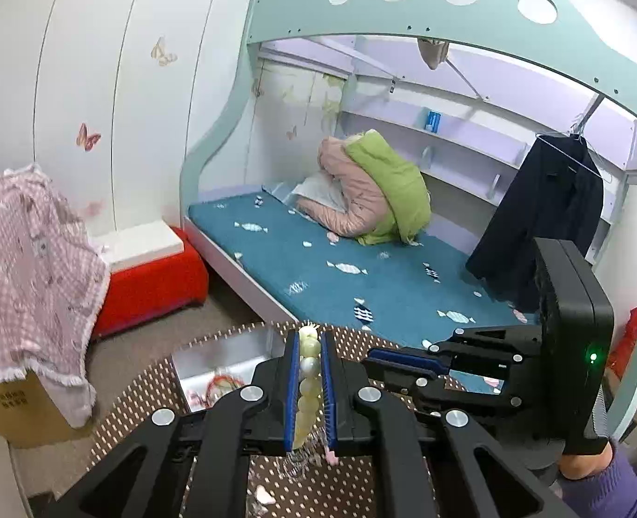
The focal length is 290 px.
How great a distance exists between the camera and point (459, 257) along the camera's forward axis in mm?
1535

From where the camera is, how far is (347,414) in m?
0.074

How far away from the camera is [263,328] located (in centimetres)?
36.3

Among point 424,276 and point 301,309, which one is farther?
point 424,276

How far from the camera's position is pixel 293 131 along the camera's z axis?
5.601ft

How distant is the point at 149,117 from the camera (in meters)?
1.045

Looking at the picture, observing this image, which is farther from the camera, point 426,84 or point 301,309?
point 426,84

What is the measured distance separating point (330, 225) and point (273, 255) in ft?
1.340

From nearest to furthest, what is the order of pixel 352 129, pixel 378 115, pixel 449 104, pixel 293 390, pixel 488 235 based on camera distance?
pixel 293 390 < pixel 488 235 < pixel 449 104 < pixel 378 115 < pixel 352 129

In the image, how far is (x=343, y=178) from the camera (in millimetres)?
1421

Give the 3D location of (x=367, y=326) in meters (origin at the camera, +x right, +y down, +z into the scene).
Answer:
(0.161, 0.220, 0.916)

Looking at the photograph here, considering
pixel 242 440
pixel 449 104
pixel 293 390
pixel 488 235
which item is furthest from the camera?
pixel 449 104

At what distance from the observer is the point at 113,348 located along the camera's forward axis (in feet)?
3.334

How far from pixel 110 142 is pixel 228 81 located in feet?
2.194

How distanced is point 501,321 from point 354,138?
113.7 cm

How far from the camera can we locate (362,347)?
1.490 feet

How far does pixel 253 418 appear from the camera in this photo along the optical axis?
0.071 m

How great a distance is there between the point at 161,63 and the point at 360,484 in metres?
1.547

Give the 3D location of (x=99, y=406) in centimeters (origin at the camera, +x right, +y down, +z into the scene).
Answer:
(-86.3, 58.0, 76.6)

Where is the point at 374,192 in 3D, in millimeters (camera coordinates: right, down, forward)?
(270, -323, 1343)

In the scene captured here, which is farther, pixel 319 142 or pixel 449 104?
pixel 319 142

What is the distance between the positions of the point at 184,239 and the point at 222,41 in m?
1.053

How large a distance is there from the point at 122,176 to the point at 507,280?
6.214 feet
